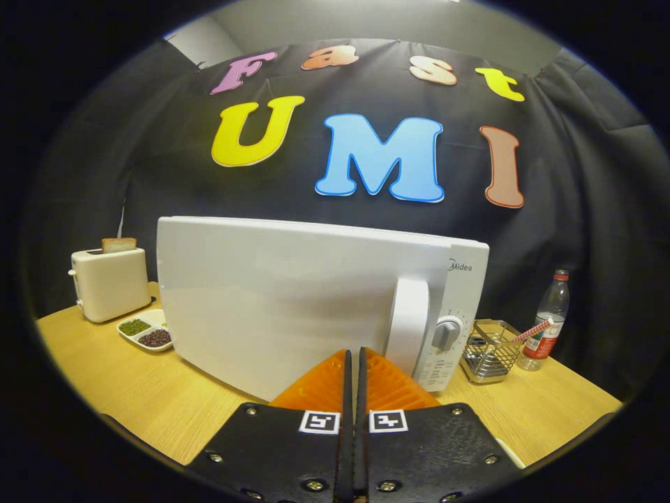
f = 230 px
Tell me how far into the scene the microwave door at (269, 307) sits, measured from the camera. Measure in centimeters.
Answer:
16.5
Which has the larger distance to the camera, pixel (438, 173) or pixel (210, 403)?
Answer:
pixel (438, 173)
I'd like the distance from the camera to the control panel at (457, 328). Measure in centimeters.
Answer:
19.8
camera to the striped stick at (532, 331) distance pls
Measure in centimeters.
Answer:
20.6
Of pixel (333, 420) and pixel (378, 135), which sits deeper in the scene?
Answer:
pixel (378, 135)
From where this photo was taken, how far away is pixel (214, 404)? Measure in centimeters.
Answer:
18.0
